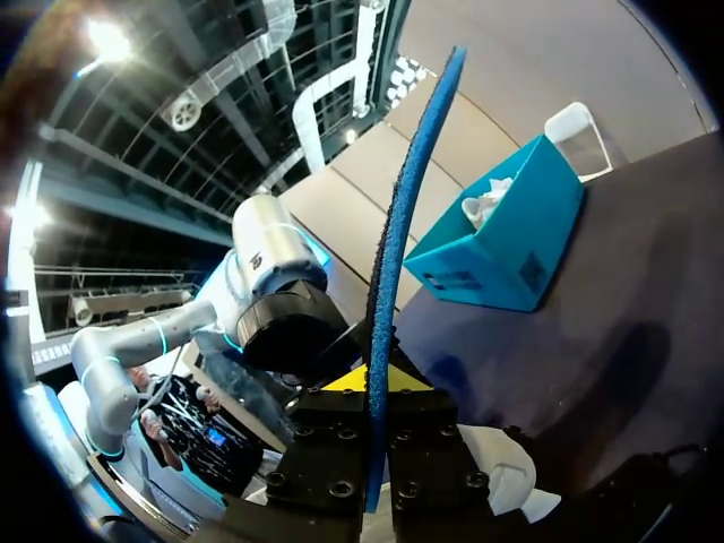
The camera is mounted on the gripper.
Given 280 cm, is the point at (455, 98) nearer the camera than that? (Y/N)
Y.
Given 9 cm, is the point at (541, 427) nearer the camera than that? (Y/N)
N.
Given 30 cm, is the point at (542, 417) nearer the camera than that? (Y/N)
Y.
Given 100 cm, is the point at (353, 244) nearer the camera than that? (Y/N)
N.
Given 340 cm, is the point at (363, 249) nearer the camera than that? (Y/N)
Y.
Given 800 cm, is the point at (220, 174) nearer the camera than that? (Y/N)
Y.
